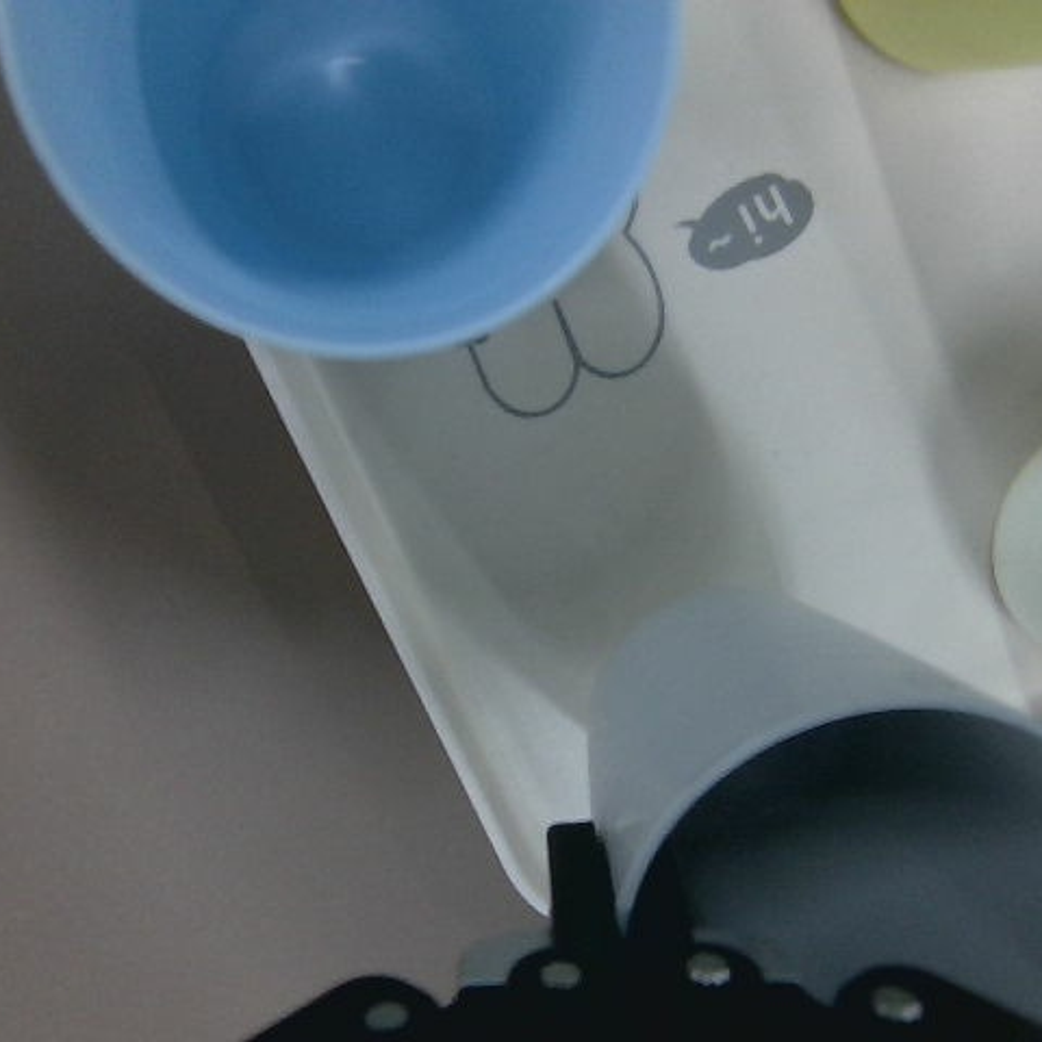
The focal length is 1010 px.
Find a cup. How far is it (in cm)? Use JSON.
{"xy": [344, 179], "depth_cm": 18.9}
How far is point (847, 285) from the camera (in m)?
0.215
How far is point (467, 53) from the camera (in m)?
0.182
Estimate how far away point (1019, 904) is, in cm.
17.1
